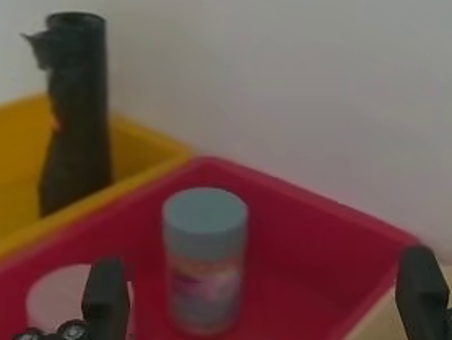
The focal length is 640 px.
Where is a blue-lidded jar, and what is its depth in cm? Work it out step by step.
Pixel: (204, 220)
Edge pixels: (205, 187), (205, 334)
Apparent size = 334 - 187 = 147 px
Actual size: about 8.8 cm
Distance from the camera = focal length * actual size / apparent size = 640 * 8.8 / 147 = 38.3 cm
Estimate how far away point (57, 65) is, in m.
0.422
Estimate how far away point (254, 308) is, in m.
0.414
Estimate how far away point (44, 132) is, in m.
0.553
